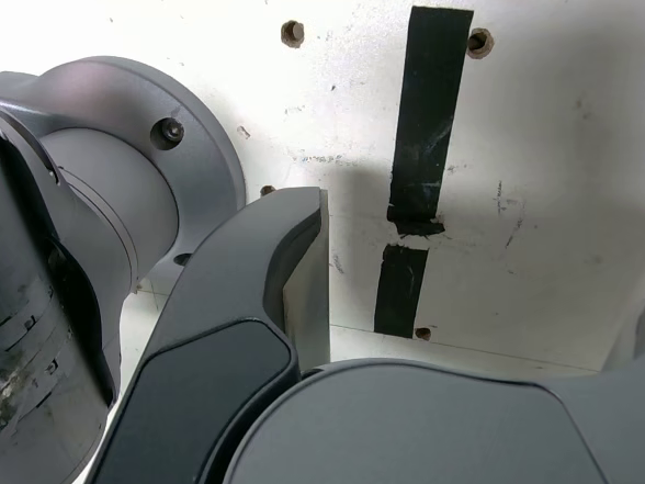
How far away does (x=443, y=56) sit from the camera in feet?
0.467

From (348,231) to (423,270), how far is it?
0.124 ft

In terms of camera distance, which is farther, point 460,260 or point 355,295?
point 355,295

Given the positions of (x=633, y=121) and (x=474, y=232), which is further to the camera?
(x=474, y=232)

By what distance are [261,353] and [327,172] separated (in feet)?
0.373

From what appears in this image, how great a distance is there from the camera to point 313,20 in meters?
0.144

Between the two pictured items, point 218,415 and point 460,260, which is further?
point 460,260

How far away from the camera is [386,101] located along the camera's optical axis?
154mm

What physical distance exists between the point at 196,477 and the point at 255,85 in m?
0.138

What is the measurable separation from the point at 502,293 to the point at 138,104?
169 millimetres

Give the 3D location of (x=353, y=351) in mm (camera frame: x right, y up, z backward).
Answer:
(16, -58, -225)

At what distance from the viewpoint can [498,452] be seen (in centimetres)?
5.2

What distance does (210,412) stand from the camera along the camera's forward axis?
0.206 feet

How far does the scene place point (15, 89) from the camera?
0.556 feet

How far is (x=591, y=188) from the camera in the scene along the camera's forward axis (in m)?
0.156

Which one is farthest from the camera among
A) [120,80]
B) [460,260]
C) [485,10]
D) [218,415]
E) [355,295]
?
[355,295]

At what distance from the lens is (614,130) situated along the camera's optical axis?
144mm

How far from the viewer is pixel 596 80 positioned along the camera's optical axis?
0.450 ft

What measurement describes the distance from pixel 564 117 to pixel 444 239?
61 mm

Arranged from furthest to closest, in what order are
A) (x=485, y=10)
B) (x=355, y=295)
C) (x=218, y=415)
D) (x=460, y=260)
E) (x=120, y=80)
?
(x=355, y=295) > (x=460, y=260) > (x=120, y=80) > (x=485, y=10) > (x=218, y=415)

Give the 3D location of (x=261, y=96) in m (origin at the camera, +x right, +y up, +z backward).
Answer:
(-0.023, 0.055, -0.162)

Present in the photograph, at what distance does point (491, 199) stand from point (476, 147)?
0.022 m

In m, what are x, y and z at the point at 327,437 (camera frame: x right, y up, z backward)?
(0.001, -0.025, -0.055)
